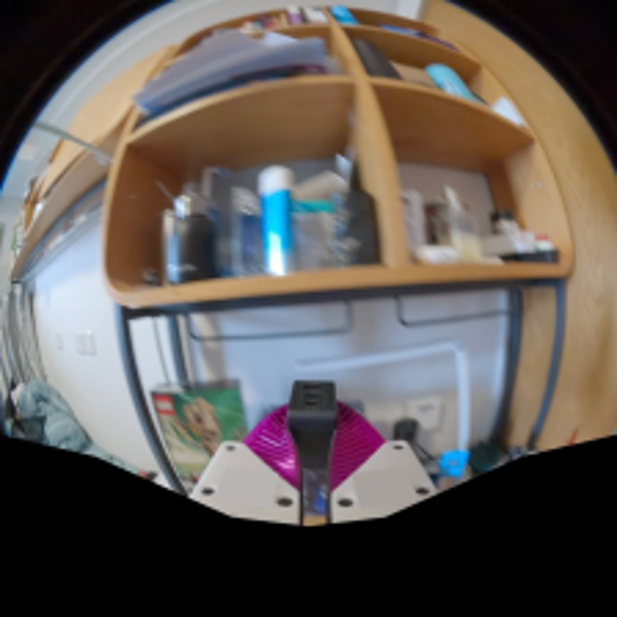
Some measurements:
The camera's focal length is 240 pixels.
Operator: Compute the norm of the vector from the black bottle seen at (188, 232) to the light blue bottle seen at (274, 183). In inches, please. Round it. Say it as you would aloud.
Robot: five inches
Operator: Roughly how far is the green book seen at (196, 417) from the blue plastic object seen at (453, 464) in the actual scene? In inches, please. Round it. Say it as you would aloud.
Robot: twenty-one inches
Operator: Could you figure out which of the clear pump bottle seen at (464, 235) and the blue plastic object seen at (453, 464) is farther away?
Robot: the blue plastic object
